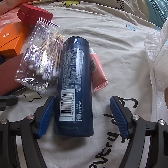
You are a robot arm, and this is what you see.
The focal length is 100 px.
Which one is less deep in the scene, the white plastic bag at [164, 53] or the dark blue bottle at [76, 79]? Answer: The dark blue bottle.
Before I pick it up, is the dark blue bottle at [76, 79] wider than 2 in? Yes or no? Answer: No.
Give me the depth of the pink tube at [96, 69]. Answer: 5.0 in.
